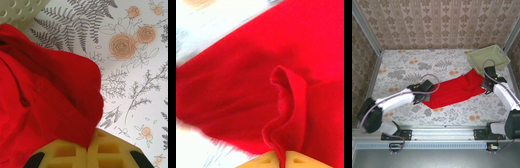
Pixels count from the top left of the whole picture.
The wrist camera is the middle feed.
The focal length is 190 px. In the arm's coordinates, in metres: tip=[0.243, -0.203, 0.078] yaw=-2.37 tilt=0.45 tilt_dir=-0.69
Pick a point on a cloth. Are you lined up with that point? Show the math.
Cloth: pixel (325, 72)
Going straight down, the gripper lands at: (286, 131)
Gap right in the picture ≈ 0.033 m
Gap up in the picture ≈ 0.049 m
Picture right, in the arm's axes = (cos(yaw), sin(yaw)) = (cos(-2.37), sin(-2.37)) = (-0.717, -0.697)
Picture up, in the arm's axes = (-sin(yaw), cos(yaw)) = (0.697, -0.717)
Move = gap right × picture right + gap up × picture up = 0.033 × (-0.717, -0.697) + 0.049 × (0.697, -0.717) = (0.010, -0.058) m
New position = tip + move = (0.243, -0.203) + (0.010, -0.058) = (0.253, -0.261) m
Distance to move = √(0.010² + (-0.058)²) = 0.059 m
Lined up (within 0.02 m)? 0.059 ≥ 0.02, so no
